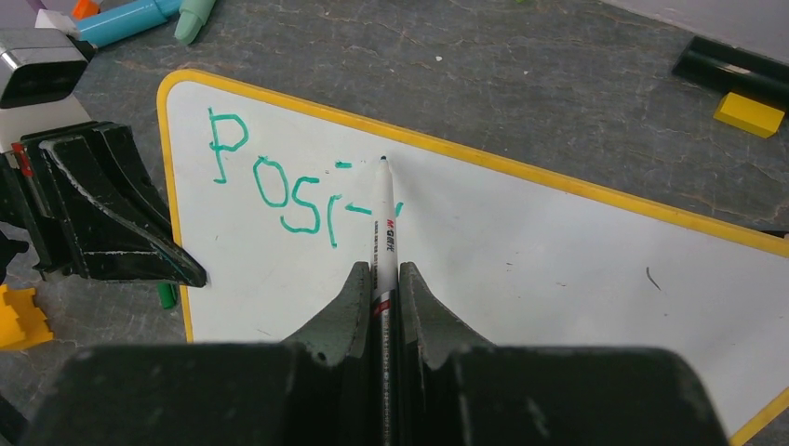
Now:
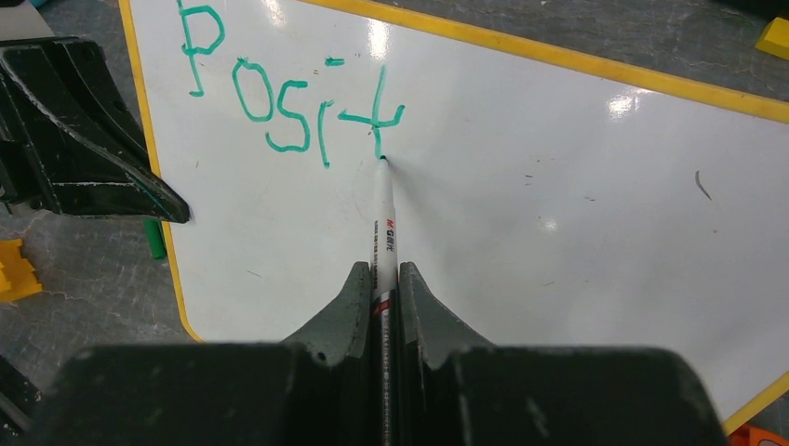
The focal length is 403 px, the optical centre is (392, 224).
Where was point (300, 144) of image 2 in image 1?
[311, 227]
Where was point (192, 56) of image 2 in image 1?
[218, 151]
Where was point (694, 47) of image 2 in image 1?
[661, 116]
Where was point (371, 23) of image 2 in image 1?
[375, 138]
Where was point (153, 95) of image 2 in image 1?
[180, 179]
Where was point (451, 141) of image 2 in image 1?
[443, 233]
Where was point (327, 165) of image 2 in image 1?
[334, 246]
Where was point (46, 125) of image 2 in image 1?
[83, 203]
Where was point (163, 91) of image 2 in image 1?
[189, 177]
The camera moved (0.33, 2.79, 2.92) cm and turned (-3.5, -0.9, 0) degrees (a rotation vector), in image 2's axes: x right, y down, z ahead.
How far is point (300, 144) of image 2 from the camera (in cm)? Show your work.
Match in image 1: (311, 227)
Lens distortion: small
Corrected for the turn = (311, 227) rotated by (3.5, 0.9, 0) degrees = (317, 202)
Disparity in y = 202 − 144 = 58 px
Pixels from centre = 202 − 224 = -22 px
Depth = (focal length × move down − pixels from centre × move ahead) ÷ disparity = (403 × 2.79 − (-22) × 2.92) ÷ 58 = (1124.37 − (-64.24)) ÷ 58 = 1188.61 ÷ 58 = 20.5 cm
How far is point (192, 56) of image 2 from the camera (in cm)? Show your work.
Match in image 1: (218, 151)
Lens distortion: small
Corrected for the turn = (218, 151) rotated by (3.5, 0.9, 0) degrees = (223, 126)
Disparity in y = 126 − 56 = 70 px
Pixels from centre = 126 − 224 = -98 px
Depth = (focal length × move down − pixels from centre × move ahead) ÷ disparity = (403 × 2.79 − (-98) × 2.92) ÷ 70 = (1124.37 − (-286.16)) ÷ 70 = 1410.53 ÷ 70 = 20.2 cm
